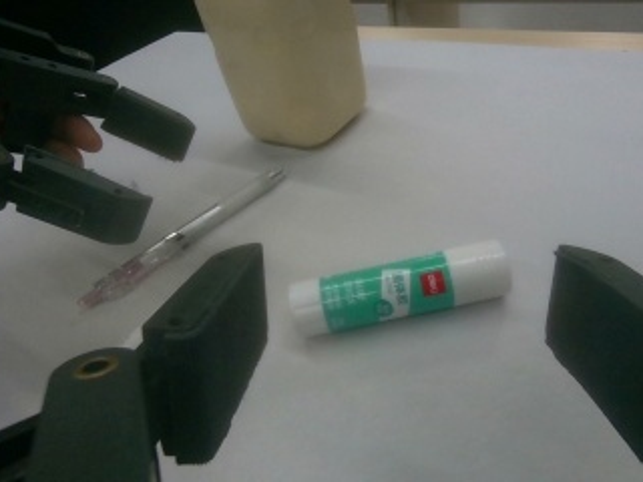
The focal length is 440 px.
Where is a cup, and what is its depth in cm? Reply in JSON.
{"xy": [284, 65], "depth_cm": 28.1}
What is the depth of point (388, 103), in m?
0.36
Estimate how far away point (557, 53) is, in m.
0.39
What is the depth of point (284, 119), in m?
0.31
